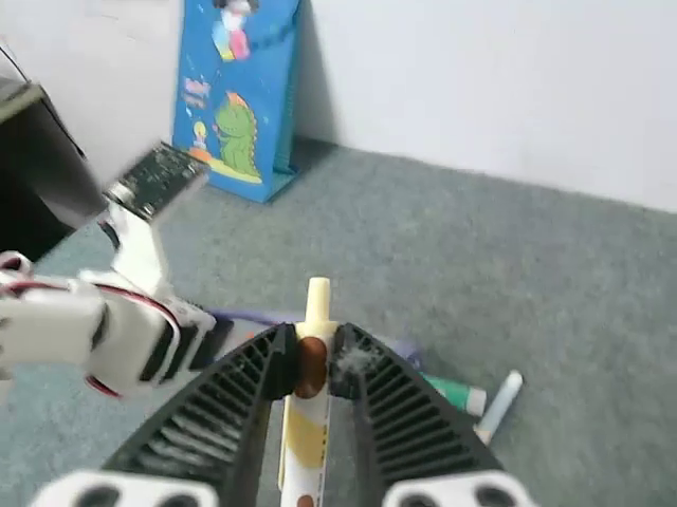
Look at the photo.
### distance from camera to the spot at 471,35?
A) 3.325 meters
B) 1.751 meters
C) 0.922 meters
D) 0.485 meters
D

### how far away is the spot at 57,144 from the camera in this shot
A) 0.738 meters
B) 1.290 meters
B

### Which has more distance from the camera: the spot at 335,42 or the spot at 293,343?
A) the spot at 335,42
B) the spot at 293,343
A

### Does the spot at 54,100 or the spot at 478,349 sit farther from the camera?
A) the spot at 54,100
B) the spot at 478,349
A

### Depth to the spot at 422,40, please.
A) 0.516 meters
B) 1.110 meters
A

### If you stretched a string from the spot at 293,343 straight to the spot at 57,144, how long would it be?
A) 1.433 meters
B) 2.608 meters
A

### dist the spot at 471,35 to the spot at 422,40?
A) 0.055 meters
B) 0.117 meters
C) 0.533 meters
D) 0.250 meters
A

